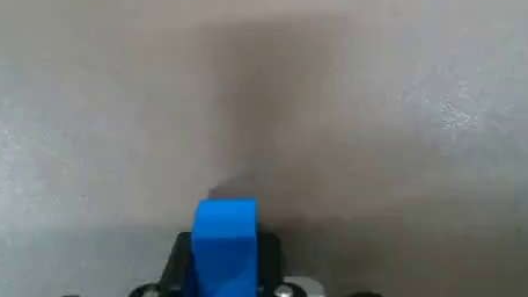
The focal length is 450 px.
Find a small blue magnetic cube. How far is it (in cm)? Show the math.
Position in the image: (225, 226)
Endpoints: (195, 265), (256, 264)
Size in the image = sqrt((256 - 195)^2 + (265 - 264)^2) = 61 px
Physical size ≈ 1.8 cm
Depth = focal length * physical size / size in the image = 450 * 1.8 / 61 = 13.3 cm
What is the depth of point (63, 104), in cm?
14.4
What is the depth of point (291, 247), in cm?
15.9
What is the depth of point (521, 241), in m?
0.156
